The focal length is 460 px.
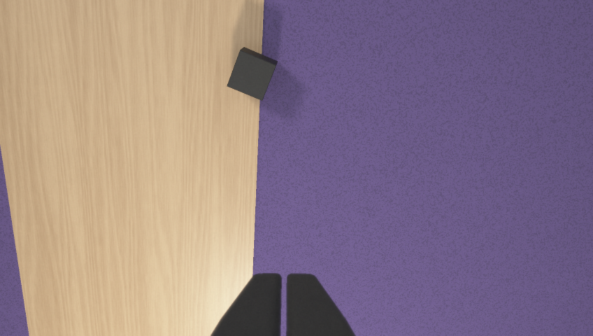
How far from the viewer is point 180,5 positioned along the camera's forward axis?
1.142 ft

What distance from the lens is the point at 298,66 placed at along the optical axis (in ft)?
1.195

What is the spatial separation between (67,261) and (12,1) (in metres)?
0.224

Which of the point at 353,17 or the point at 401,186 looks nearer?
the point at 353,17

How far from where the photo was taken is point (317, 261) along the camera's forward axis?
0.423m

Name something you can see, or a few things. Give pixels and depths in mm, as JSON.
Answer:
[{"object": "cube", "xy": [252, 73], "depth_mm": 337}]

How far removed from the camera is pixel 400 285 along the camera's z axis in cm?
43.1

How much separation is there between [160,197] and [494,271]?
1.024 ft

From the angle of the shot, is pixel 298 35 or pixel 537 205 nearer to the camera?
pixel 298 35

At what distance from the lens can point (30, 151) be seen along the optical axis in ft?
1.267

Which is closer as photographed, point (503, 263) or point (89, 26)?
point (89, 26)

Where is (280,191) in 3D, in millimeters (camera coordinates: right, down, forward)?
(-14, 20, 400)

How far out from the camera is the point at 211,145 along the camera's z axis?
384mm

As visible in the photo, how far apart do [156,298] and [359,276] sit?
192mm

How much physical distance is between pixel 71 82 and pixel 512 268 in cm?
41.8

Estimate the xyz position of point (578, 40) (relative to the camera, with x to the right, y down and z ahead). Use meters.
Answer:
(0.220, -0.100, 0.358)

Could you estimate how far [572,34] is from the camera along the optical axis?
0.356 metres

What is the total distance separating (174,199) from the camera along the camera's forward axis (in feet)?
1.314
